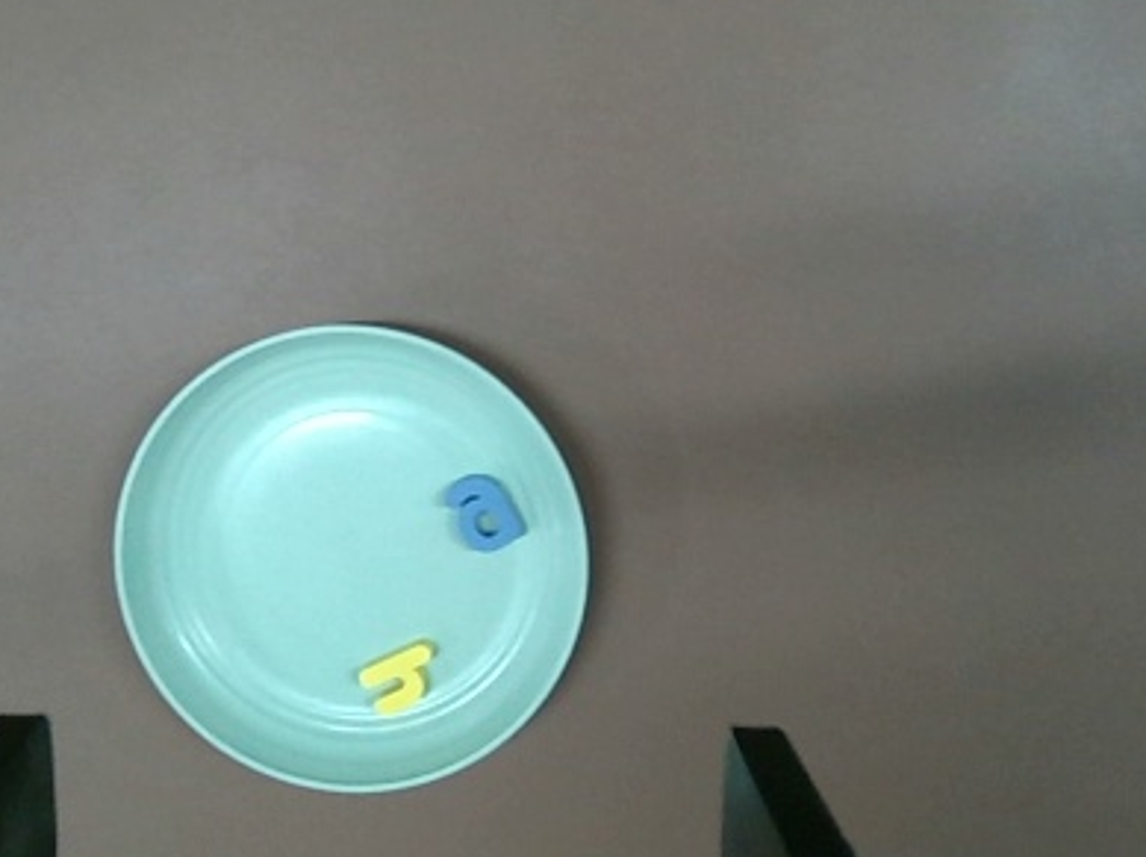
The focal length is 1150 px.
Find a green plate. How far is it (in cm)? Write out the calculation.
Location: (251, 575)
Edges: (246, 348), (457, 770)
Apparent size = sqrt((457 - 246)^2 + (770 - 348)^2) = 472 px
Actual size: about 20.0 cm
Distance = focal length * actual size / apparent size = 1150 * 20.0 / 472 = 48.7 cm
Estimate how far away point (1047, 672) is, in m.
0.485
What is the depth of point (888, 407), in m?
0.480
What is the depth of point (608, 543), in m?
0.495
